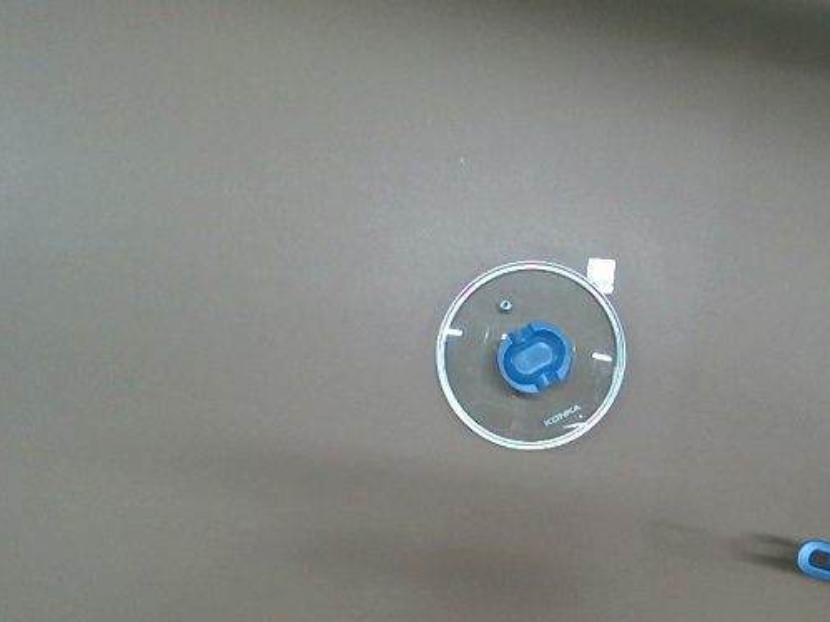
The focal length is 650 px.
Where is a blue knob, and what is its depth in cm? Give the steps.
Location: (536, 353)
Edge pixels: (501, 374), (568, 341)
Size in pixels = sqrt((568 - 501)**2 + (374 - 341)**2) = 75 px
Physical size ~ 6.2 cm
Depth = focal length * physical size / size in pixels = 650 * 6.2 / 75 = 53.7 cm
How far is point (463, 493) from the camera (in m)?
0.601
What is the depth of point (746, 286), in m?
0.591
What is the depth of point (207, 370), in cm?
57.9
